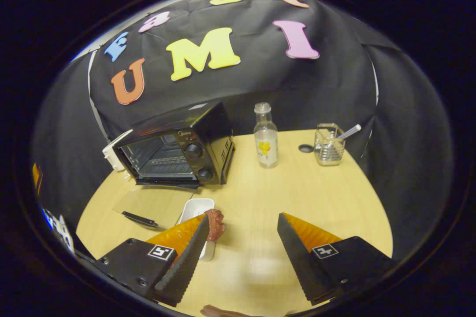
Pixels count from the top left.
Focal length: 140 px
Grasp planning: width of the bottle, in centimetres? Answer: Approx. 5.8 centimetres.
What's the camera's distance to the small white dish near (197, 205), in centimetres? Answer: Approx. 28.5 centimetres.
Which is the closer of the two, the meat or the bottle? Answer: The meat.
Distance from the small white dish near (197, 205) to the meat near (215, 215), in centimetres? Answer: Approx. 10.9 centimetres.
